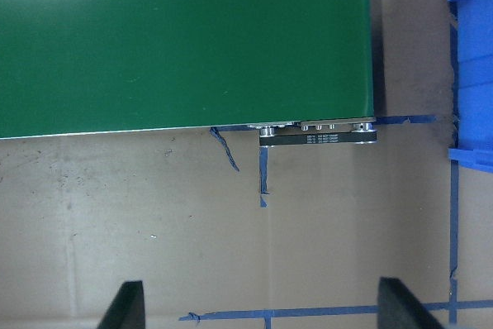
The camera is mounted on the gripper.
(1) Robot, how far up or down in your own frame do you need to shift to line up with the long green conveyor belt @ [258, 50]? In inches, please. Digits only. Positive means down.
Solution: -5.3
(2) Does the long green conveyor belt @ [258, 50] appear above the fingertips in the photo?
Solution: Yes.
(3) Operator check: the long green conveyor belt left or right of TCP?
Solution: right
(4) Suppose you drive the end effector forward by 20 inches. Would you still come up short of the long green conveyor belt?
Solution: No.
